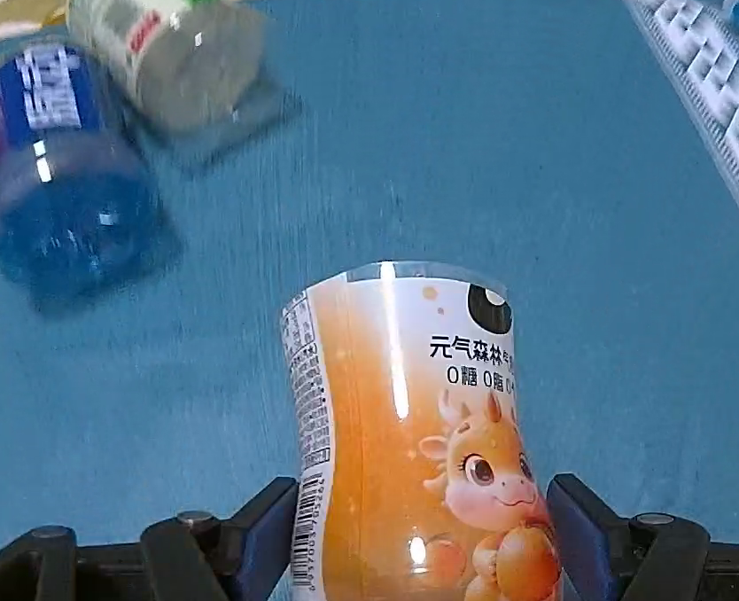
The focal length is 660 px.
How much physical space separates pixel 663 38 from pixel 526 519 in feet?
1.039

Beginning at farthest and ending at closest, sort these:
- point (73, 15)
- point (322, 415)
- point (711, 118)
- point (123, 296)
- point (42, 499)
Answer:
1. point (711, 118)
2. point (73, 15)
3. point (123, 296)
4. point (42, 499)
5. point (322, 415)

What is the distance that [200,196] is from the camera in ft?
0.869

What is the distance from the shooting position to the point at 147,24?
236 millimetres

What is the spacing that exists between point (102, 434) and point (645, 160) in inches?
10.01

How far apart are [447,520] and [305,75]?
24.1 cm

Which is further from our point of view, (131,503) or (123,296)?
(123,296)

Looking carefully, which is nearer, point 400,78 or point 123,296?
point 123,296

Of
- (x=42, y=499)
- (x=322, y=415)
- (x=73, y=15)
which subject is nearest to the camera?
(x=322, y=415)

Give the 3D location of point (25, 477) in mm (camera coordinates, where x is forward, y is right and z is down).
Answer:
(205, -123, 60)

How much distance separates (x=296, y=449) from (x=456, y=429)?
0.330 feet

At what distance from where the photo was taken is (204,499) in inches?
8.04

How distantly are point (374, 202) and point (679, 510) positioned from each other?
16.4cm

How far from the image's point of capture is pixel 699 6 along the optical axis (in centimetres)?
35.4

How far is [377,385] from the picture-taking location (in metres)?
0.129

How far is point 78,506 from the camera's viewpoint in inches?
7.93

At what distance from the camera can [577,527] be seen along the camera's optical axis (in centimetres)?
11.5

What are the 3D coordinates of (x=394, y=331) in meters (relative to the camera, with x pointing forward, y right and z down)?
(0.132, 0.005, 0.006)

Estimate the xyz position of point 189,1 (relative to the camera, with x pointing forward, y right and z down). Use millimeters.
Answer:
(238, -73, -119)

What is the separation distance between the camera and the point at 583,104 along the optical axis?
0.975 ft

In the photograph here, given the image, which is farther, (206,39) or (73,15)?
(73,15)

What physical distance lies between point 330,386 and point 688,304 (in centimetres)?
17.4

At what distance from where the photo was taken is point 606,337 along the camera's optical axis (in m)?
0.235
